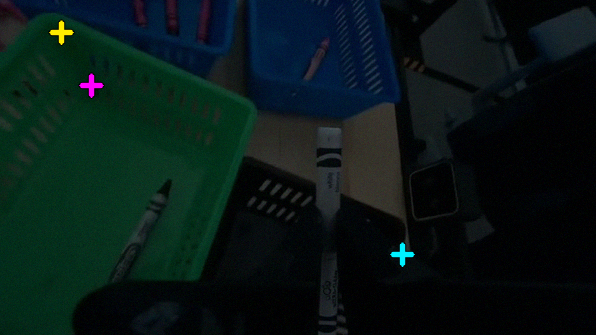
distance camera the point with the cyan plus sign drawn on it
6.9 cm
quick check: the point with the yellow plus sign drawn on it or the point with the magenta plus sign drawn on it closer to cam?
the point with the yellow plus sign drawn on it
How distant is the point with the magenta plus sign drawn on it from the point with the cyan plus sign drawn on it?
19.2 cm
